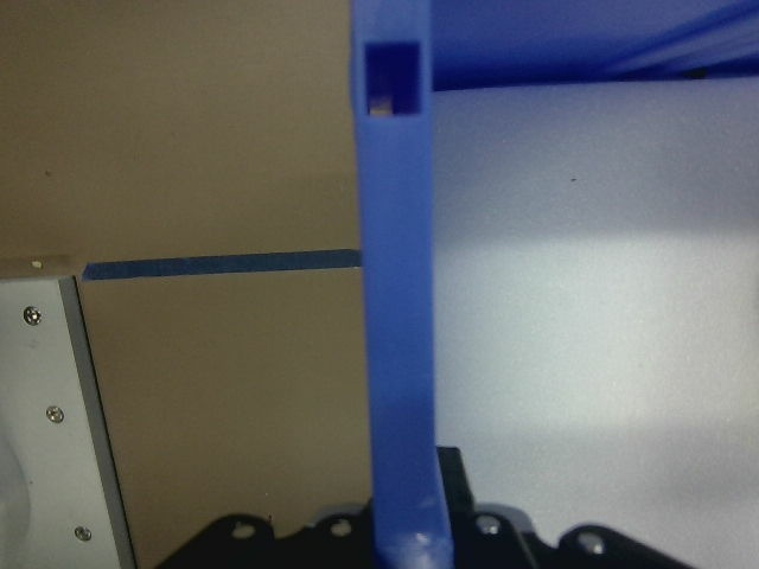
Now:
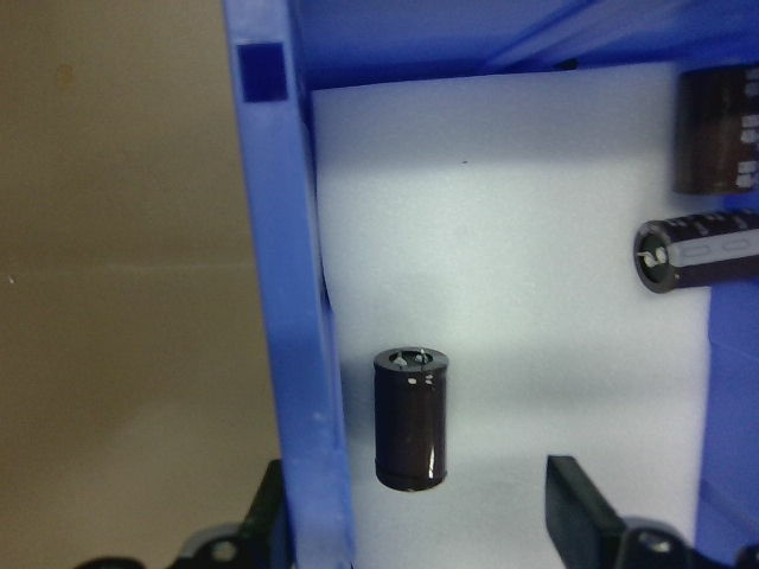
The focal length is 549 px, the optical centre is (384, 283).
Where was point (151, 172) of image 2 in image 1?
out of view
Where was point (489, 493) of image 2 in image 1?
out of view
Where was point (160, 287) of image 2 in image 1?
out of view
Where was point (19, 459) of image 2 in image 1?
out of view
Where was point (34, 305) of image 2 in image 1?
out of view
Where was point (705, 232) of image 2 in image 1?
out of view
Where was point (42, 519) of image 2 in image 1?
[30, 63]
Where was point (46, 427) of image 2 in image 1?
out of view
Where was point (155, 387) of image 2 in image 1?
out of view
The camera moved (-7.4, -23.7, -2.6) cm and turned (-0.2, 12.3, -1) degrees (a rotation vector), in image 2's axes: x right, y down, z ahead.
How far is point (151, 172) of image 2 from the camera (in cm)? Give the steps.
In image 1: out of view, so can't triangulate
Depth ≈ 23.2 cm
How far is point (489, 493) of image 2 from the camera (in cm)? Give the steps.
In image 1: out of view, so can't triangulate
Depth ≈ 26.5 cm
